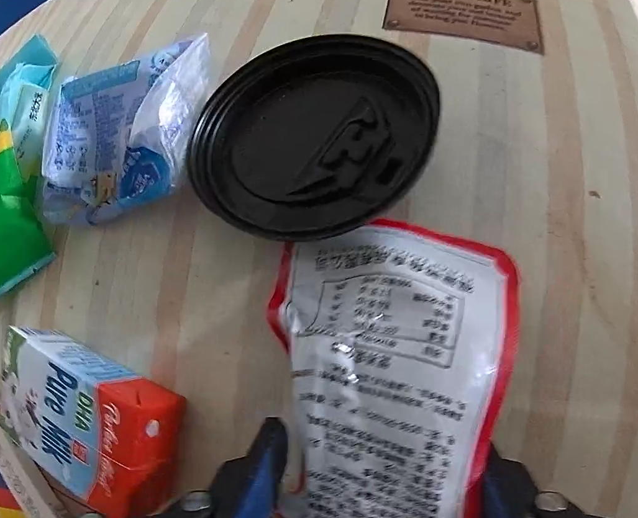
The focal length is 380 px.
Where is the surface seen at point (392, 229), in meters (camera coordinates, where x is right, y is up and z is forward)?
(0.020, 0.009, 0.107)

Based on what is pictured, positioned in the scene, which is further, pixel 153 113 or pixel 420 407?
pixel 153 113

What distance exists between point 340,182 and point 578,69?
0.403 ft

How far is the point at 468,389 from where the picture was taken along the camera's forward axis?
0.081m

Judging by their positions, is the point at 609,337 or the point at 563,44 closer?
the point at 609,337

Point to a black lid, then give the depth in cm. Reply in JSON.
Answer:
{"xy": [312, 136], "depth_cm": 12.4}

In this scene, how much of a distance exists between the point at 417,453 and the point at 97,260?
144 millimetres

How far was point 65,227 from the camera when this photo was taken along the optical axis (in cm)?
15.8

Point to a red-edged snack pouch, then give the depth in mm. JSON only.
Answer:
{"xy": [399, 378], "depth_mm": 86}

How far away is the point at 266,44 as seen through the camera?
154 millimetres

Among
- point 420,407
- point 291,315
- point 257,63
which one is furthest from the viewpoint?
point 257,63

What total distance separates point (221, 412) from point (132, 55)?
19.3cm

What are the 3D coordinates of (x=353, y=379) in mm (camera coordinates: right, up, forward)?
(8, -29, 90)

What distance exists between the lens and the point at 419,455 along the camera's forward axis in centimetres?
8.0

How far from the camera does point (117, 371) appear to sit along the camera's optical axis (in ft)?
0.414

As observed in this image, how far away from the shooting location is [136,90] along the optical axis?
0.401 ft

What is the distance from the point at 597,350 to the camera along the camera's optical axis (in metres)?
0.100

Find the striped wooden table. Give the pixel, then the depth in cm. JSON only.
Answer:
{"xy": [591, 254], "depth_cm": 10.8}

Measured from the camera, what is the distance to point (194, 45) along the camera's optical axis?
126 mm

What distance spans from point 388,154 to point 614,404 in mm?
113
